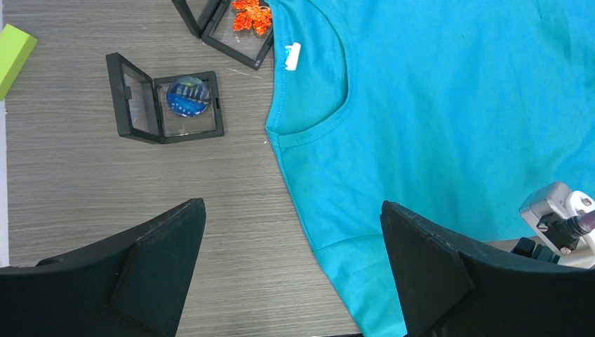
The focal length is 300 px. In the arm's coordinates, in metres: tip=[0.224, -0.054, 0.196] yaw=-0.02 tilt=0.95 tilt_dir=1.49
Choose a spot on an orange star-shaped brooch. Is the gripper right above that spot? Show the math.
Orange star-shaped brooch: at (255, 15)
Where the gripper would land: (281, 198)
Gap right in the image ≈ -0.029 m
Gap up in the image ≈ 0.191 m
Image right, in the arm's axes = (cos(yaw), sin(yaw)) = (cos(-0.02), sin(-0.02)) = (1.000, -0.020)
Image up, in the arm's axes = (-sin(yaw), cos(yaw)) = (0.020, 1.000)
Move = gap right × image right + gap up × image up = -0.029 × (1.000, -0.020) + 0.191 × (0.020, 1.000) = (-0.025, 0.192) m
Target = tip + move = (0.224, -0.054) + (-0.025, 0.192) = (0.199, 0.138) m
Length of the move = √((-0.025)² + 0.192²) = 0.194 m
Lined up (within 0.02 m)? 0.194 ≥ 0.02, so no
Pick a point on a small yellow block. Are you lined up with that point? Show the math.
Small yellow block: at (17, 42)
Where the gripper would land: (281, 198)
Gap right in the image ≈ -0.266 m
Gap up in the image ≈ 0.158 m
Image right, in the arm's axes = (cos(yaw), sin(yaw)) = (cos(-0.02), sin(-0.02)) = (1.000, -0.020)
Image up, in the arm's axes = (-sin(yaw), cos(yaw)) = (0.020, 1.000)
Move = gap right × image right + gap up × image up = -0.266 × (1.000, -0.020) + 0.158 × (0.020, 1.000) = (-0.263, 0.163) m
Target = tip + move = (0.224, -0.054) + (-0.263, 0.163) = (-0.039, 0.109) m
Length of the move = √((-0.263)² + 0.163²) = 0.309 m
Lined up (within 0.02 m)? 0.309 ≥ 0.02, so no
